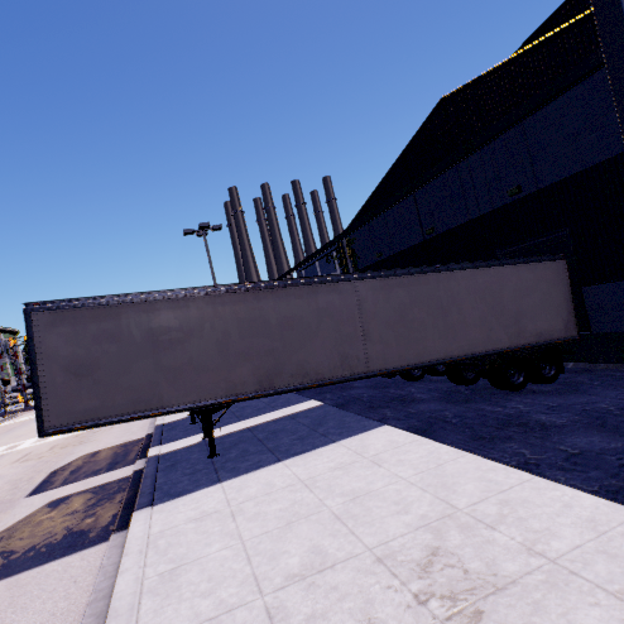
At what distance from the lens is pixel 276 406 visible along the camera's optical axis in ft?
46.0

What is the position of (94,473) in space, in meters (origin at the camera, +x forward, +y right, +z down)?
(11.41, -6.34, 4.69)

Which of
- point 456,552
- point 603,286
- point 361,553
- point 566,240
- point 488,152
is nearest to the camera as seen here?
point 456,552

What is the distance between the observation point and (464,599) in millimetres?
3480

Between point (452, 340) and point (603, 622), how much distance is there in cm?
907

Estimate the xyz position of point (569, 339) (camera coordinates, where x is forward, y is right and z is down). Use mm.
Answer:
(13152, 8167, 892)

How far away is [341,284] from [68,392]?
6863mm

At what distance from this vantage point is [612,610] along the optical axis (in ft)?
10.1

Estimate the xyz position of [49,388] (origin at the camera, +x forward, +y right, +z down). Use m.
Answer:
(8.33, -5.56, 1.63)

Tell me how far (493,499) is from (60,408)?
8.30m

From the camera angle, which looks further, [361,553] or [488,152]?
[488,152]

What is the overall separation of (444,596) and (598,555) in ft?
4.78

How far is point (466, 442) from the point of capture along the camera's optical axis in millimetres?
8534

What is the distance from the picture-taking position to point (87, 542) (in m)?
6.84

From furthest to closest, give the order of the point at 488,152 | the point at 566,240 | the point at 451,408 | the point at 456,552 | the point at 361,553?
the point at 488,152 > the point at 566,240 > the point at 451,408 > the point at 361,553 > the point at 456,552

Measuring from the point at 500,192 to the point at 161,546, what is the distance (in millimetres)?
15537

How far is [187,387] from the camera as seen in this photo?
9245mm

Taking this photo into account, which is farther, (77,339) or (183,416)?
(183,416)

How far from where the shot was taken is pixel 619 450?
23.0 ft

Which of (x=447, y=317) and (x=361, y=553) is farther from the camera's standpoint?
(x=447, y=317)

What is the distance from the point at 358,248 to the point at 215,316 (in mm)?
18270

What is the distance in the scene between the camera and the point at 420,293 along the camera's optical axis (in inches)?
454

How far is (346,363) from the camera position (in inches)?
417
